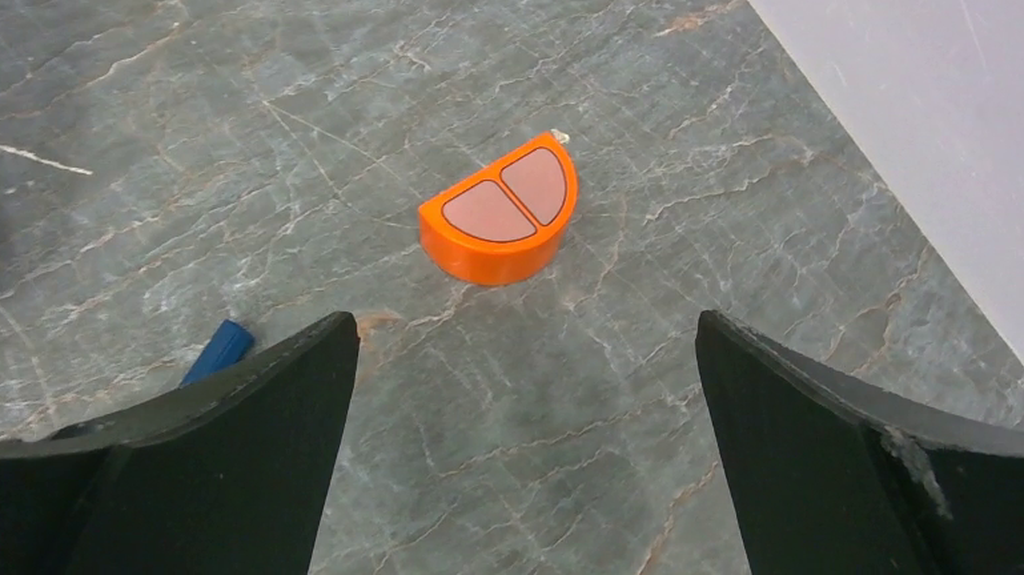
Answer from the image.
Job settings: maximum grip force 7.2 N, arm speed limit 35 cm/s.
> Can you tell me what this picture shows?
Two dark gripper fingers reach over a grey veined surface toward an orange half-round piece with two pinkish panels on top, with a blue cylindrical object partly hidden behind the left finger.
> Before I do anything, I need to know how wide the orange half-round block at (497, 225) is. In cm, please. Roughly is fine.
6
> Need depth of the orange half-round block at (497, 225) from the camera. In cm, please. Roughly is fine.
21
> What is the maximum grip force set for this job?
The maximum grip force is set to 7.2 N.
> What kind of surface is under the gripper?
Grey marble-look stone with pale veins
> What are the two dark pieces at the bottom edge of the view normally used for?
Gripping and holding objects
